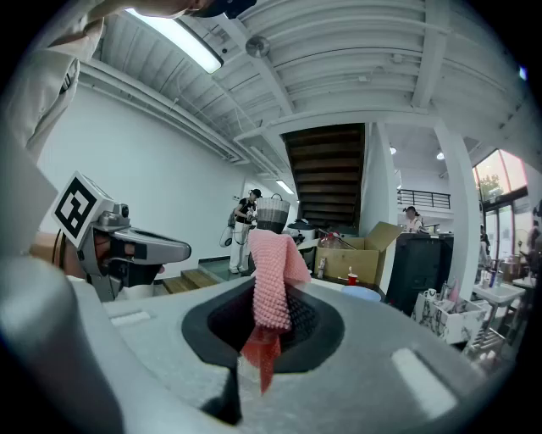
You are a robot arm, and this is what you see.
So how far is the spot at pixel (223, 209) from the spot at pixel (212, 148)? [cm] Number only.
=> 129
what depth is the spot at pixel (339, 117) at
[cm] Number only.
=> 127
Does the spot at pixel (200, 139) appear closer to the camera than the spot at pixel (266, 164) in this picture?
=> Yes.
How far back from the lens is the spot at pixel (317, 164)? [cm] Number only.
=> 213
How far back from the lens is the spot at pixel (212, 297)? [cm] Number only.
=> 6
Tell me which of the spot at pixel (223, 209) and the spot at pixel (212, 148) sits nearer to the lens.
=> spot at pixel (212, 148)
